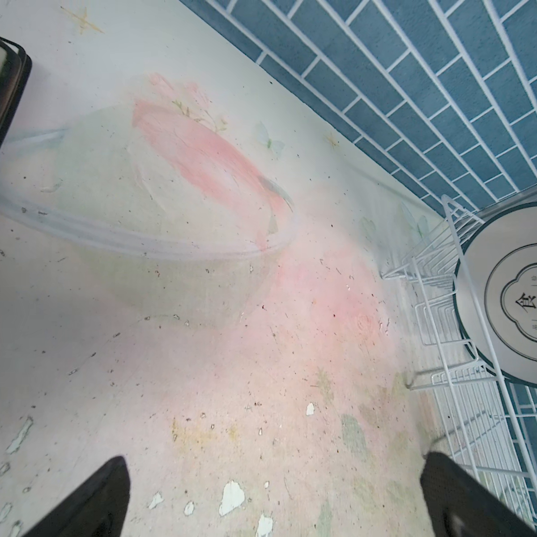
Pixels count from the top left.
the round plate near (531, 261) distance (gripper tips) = 36.2 centimetres
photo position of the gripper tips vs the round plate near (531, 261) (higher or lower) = lower
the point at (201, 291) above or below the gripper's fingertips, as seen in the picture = above
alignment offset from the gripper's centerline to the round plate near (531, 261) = right 27.5 centimetres; down 2.6 centimetres
